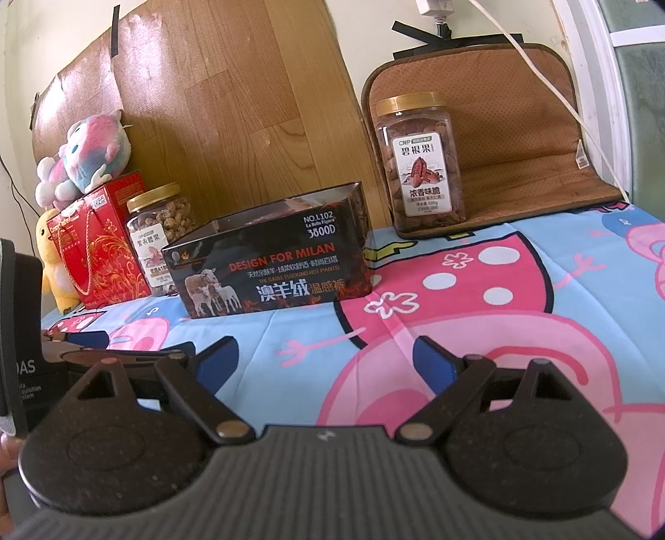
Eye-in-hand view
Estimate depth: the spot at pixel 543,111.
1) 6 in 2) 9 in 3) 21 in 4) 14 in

4

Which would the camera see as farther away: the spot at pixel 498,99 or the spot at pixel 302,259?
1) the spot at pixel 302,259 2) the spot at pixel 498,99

2

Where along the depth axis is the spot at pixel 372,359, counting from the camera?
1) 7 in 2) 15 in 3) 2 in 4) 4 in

1

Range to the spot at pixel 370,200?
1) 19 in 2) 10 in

1

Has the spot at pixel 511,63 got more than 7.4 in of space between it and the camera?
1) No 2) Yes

2

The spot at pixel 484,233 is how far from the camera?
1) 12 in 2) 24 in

1

